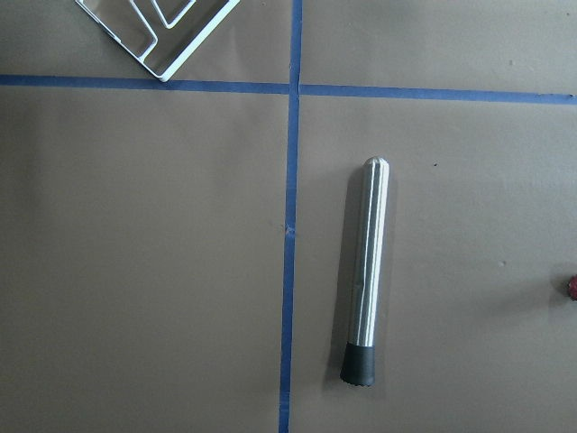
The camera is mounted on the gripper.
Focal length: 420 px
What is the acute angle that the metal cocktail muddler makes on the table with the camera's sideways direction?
roughly 85°
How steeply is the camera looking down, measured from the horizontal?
roughly 88°
